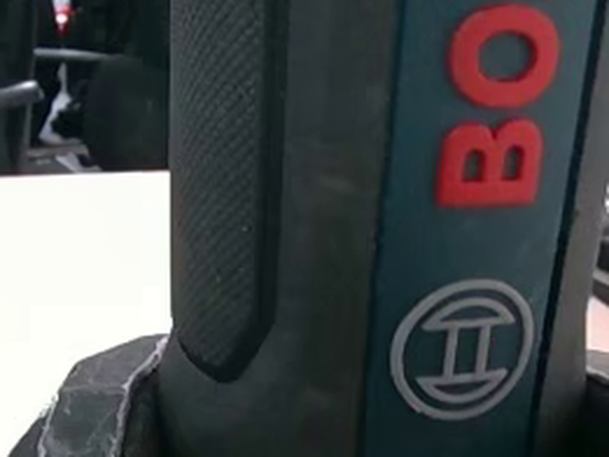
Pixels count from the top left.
Prompt: How far from the camera would you say the surface at 425,325 is?
Response: Its depth is about 65 millimetres.

Prompt: What's the spatial distance between the surface at 460,369 and the surface at 442,47?
Response: That's roughly 23 millimetres.

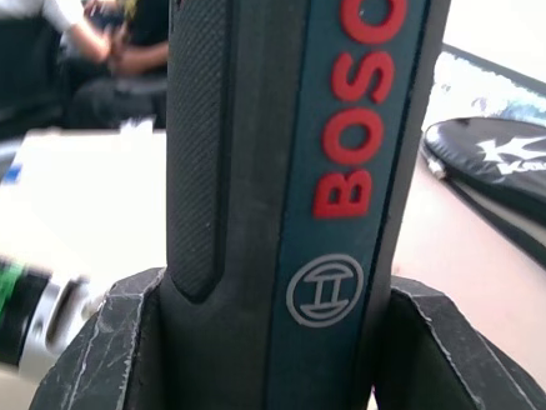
Prompt: How far from the camera would you say the surface at 106,373 is?
Response: Its depth is about 60 millimetres.

Prompt: What's the spatial distance between the surface at 180,248 and the surface at 208,254?
Response: That's roughly 5 millimetres.

